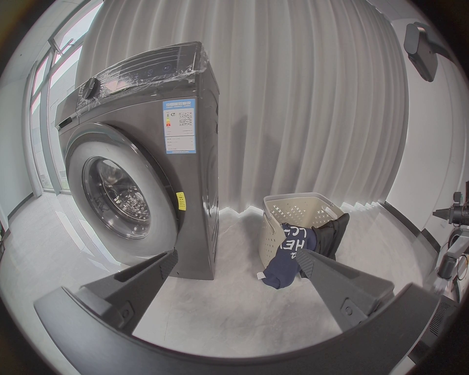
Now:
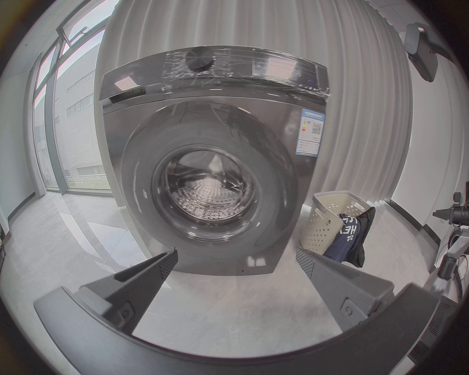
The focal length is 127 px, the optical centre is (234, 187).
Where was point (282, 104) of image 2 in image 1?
[141, 105]
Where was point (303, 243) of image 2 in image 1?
[260, 251]
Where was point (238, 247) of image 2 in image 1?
[149, 247]
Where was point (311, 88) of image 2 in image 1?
[165, 76]
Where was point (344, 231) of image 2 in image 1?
[284, 245]
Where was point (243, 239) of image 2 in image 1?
[150, 240]
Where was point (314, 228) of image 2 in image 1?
[265, 236]
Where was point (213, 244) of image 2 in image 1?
[135, 242]
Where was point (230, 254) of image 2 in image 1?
[147, 253]
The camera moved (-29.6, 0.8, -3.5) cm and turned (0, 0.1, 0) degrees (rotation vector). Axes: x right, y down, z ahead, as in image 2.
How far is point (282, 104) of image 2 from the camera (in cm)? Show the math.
Same point in image 1: (141, 105)
Lens distortion: too large to triangulate
Estimated depth ≈ 23.3 cm
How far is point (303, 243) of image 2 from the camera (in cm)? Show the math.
Same point in image 1: (260, 251)
Lens distortion: too large to triangulate
Estimated depth ≈ 71.1 cm
